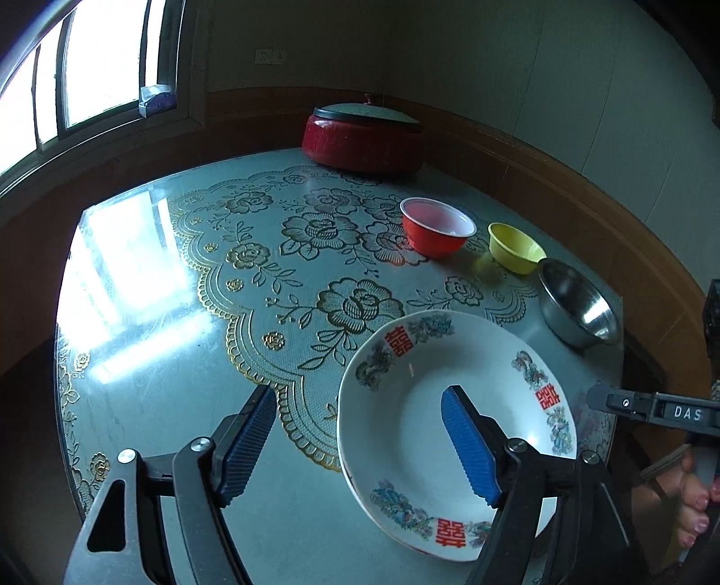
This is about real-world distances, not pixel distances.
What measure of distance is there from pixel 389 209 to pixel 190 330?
38.8 centimetres

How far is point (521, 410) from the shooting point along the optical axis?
0.692 ft

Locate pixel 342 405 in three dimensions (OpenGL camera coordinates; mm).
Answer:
(-10, -57, -163)

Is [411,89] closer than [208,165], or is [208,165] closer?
[208,165]

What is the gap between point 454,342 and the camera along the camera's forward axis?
233 mm

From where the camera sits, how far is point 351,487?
5.14 inches

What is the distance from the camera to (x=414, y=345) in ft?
0.720

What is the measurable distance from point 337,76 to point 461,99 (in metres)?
0.698

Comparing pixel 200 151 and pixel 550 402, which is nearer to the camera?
pixel 550 402

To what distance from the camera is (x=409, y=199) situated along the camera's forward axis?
15.61 inches

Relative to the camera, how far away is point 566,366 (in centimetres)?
28.9

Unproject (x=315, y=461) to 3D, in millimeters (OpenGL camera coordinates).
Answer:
(-33, -112, -186)

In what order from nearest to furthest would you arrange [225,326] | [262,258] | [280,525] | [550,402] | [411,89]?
[280,525] < [550,402] < [225,326] < [262,258] < [411,89]

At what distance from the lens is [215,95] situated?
2.661 feet

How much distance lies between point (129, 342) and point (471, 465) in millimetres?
313

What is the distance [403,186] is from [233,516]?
657 millimetres

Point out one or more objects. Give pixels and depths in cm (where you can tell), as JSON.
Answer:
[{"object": "white glazed ceramic plate", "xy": [416, 431], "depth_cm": 20.5}, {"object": "flat red lidded pot", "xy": [362, 137], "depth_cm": 51.9}, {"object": "round glass-topped table", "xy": [148, 342]}]

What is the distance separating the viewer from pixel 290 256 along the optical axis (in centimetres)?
34.6
